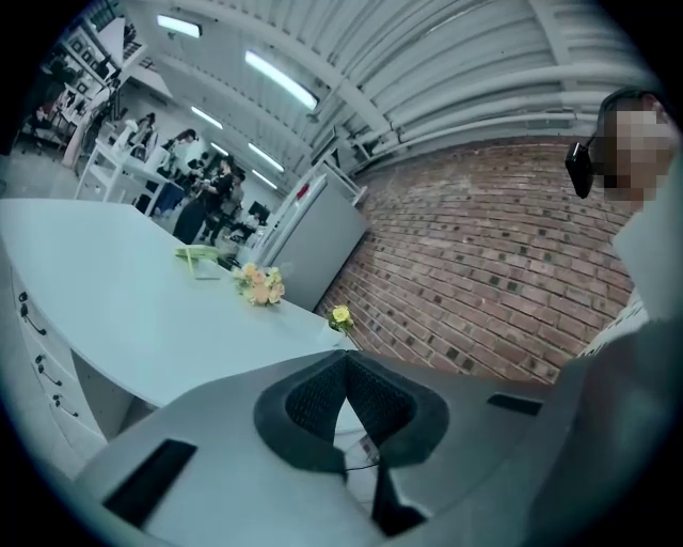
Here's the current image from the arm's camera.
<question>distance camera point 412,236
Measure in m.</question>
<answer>Roughly 1.016 m</answer>
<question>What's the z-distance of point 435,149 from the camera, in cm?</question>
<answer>Roughly 128.6 cm</answer>
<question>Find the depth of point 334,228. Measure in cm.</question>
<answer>Roughly 119.9 cm</answer>
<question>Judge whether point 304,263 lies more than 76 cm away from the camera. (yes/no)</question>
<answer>Yes</answer>
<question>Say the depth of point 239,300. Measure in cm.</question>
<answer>Roughly 47.4 cm</answer>
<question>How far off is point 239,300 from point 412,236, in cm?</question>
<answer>Roughly 102.0 cm</answer>
